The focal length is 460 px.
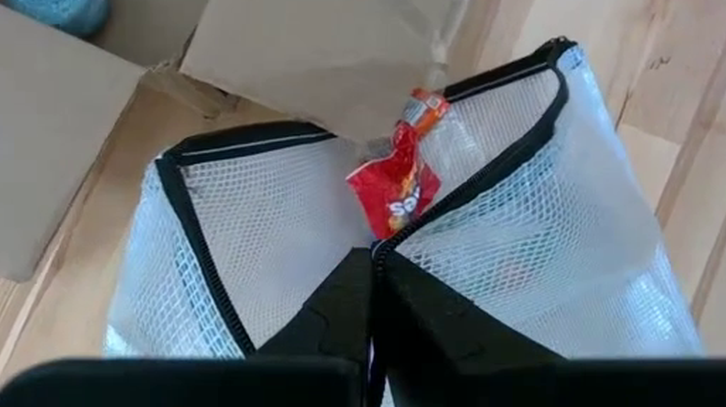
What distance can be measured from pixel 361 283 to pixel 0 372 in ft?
1.309

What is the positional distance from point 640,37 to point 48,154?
39.5 cm

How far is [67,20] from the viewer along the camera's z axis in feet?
1.023

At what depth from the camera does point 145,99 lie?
0.346 metres

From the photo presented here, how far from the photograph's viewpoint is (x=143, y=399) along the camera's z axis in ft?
0.112

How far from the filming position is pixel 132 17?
13.52 inches

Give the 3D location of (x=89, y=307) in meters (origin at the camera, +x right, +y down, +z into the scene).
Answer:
(-0.211, 0.080, 0.341)

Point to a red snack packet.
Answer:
[398,188]

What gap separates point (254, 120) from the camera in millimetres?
345

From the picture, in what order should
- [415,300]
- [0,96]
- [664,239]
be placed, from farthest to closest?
[664,239], [0,96], [415,300]

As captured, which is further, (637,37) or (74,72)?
(637,37)

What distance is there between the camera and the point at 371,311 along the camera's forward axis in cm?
7.7

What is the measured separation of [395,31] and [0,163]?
22.3 cm

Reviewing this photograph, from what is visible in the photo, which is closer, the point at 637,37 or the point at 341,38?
the point at 341,38

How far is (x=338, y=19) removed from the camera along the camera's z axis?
238mm

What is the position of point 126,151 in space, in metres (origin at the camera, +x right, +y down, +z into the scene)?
(-0.186, -0.040, 0.346)

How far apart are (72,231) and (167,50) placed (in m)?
0.160

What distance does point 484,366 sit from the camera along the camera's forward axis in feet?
0.188
